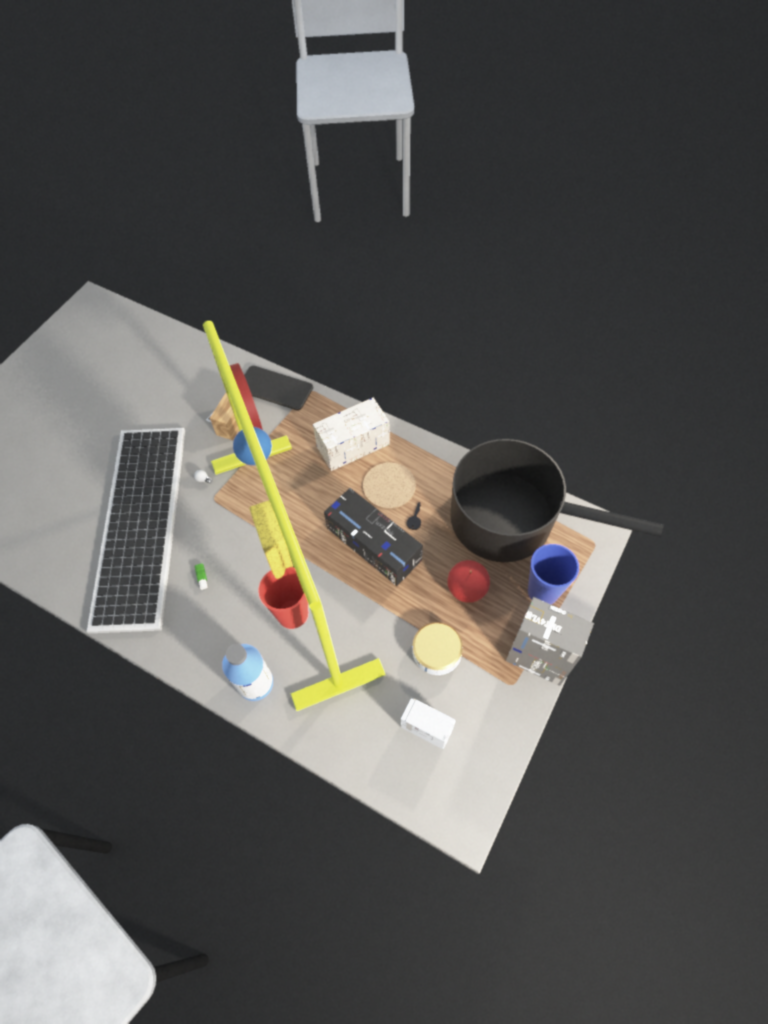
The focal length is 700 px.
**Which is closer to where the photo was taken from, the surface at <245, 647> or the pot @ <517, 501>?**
surface at <245, 647>

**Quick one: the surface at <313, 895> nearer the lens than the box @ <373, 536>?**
no

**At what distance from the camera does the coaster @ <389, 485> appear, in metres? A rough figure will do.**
1.4

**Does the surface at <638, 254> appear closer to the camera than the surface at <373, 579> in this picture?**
no

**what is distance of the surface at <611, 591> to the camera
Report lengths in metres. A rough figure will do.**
2.2

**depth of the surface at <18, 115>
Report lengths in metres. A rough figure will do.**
3.4

